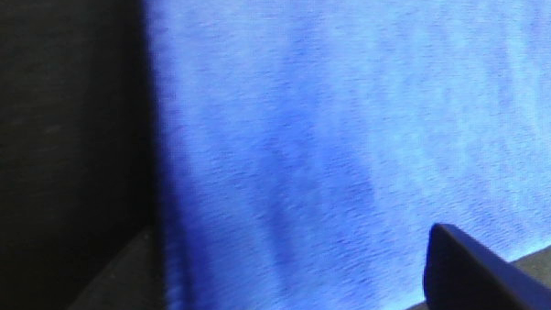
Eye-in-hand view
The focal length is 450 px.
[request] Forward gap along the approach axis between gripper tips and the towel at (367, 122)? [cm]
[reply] 4.6 cm
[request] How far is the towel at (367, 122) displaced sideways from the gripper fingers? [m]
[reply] 0.027 m right
